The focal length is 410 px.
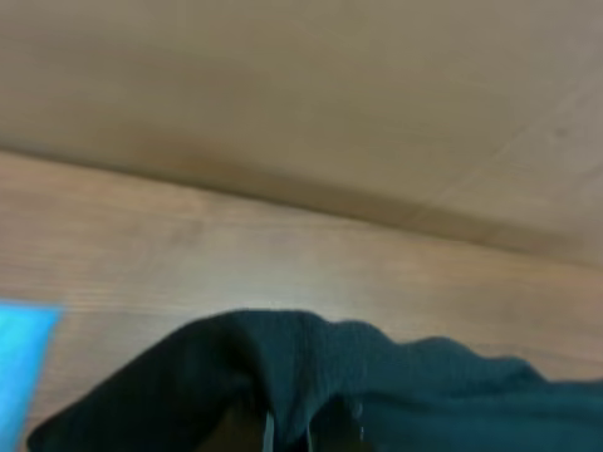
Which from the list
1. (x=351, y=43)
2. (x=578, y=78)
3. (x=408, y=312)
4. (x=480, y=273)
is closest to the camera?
(x=351, y=43)

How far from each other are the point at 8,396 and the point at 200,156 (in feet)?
0.964

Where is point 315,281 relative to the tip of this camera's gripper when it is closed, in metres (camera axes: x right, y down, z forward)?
(0.022, 0.037, 0.428)

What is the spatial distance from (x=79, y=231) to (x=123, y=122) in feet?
0.437

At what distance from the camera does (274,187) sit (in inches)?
20.74

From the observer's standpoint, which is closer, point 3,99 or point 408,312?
point 3,99

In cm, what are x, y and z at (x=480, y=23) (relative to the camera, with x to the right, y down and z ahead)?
(13.7, -15.6, 31.5)

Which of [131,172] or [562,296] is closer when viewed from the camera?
[131,172]

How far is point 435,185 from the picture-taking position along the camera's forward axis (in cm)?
51.4

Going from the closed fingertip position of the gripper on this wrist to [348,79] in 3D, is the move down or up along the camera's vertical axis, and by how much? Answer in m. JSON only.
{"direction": "up", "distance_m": 0.165}

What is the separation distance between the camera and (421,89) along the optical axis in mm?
377

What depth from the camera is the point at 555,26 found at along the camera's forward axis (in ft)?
1.042

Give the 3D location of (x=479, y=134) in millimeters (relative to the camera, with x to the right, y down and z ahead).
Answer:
(185, -95, 429)

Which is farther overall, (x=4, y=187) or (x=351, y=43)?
(x=4, y=187)

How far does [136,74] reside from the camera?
0.366m

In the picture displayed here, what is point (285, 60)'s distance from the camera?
0.350 m

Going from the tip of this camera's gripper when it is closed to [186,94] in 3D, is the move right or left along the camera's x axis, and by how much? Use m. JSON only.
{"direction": "left", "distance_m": 0.106}

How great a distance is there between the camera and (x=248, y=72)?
362 mm

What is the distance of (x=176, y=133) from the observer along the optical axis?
43.6cm

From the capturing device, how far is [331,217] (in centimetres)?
57.9

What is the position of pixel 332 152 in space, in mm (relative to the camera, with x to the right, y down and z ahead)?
(34, -82, 459)

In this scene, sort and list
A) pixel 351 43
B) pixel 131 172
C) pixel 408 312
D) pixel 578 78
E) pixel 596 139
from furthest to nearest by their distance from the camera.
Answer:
pixel 408 312
pixel 131 172
pixel 596 139
pixel 578 78
pixel 351 43

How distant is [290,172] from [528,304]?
429 millimetres

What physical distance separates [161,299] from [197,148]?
17.3 cm

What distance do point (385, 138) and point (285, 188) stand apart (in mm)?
148

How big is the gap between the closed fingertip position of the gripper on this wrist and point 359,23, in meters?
0.298

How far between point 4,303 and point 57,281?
0.049m
